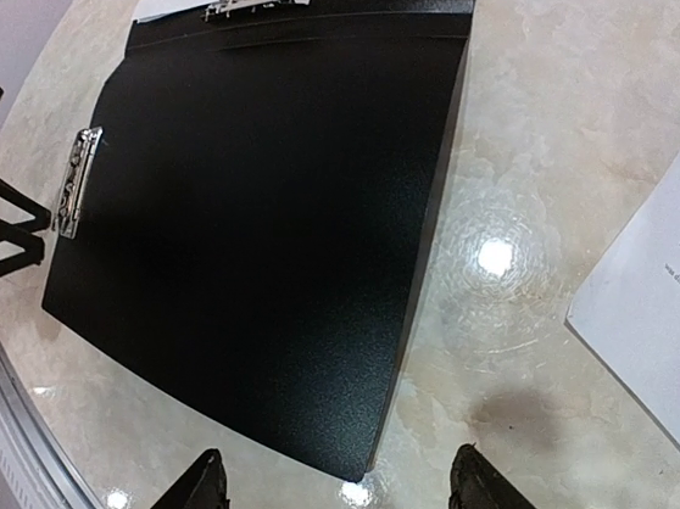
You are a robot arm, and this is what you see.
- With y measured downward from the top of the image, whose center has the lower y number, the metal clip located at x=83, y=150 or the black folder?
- The metal clip.
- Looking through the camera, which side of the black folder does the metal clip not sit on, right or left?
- Right.
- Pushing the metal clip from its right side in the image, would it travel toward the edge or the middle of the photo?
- The edge.
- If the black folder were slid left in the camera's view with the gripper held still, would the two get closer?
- No.
